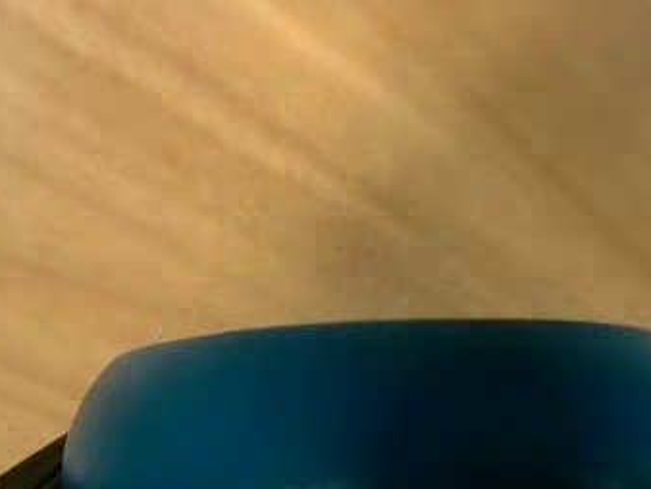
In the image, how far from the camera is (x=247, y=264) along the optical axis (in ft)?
0.539

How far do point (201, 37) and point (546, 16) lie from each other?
0.232 ft

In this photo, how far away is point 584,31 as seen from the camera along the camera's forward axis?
153mm

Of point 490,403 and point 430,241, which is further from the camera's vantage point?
point 430,241

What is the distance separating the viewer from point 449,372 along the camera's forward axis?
0.211 ft

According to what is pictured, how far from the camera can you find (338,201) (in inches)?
6.35

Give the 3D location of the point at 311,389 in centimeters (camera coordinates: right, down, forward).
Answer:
(-0.1, 1.2, 6.4)

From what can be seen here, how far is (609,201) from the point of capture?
0.566 ft

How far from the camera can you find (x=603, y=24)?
0.153 metres

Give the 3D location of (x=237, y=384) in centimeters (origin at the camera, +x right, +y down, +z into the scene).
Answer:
(-0.7, 1.2, 6.7)

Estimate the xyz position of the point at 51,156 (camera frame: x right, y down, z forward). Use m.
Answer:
(-0.052, -0.017, 0.148)

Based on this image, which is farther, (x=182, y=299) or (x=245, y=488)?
(x=182, y=299)

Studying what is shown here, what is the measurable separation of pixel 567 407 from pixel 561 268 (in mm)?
121

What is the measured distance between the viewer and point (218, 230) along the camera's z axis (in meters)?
0.160

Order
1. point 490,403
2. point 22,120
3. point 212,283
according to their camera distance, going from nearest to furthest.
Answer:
point 490,403 → point 22,120 → point 212,283

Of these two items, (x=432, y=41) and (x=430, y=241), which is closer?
(x=432, y=41)

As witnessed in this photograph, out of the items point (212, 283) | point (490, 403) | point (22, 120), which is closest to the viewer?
point (490, 403)

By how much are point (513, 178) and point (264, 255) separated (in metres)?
0.058

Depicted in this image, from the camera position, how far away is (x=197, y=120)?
14.9 centimetres

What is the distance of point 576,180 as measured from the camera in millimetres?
169

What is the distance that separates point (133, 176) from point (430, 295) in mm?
72
